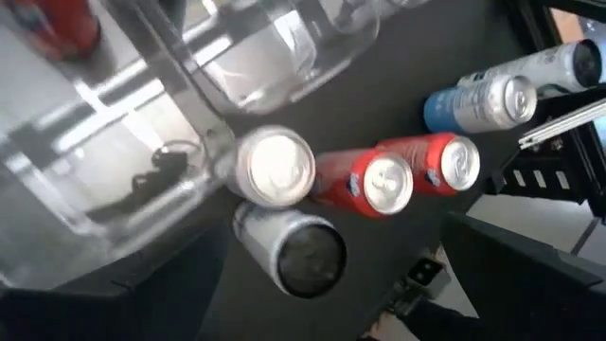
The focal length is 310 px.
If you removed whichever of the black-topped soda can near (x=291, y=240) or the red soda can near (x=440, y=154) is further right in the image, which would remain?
the black-topped soda can
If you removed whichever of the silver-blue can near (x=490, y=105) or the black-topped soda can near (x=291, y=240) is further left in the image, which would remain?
the silver-blue can
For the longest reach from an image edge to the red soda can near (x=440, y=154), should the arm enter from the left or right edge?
left
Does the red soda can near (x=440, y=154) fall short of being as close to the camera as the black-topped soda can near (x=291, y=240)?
yes
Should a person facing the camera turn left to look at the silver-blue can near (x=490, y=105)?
yes
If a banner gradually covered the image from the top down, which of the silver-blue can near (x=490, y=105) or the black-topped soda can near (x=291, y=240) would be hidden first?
the silver-blue can
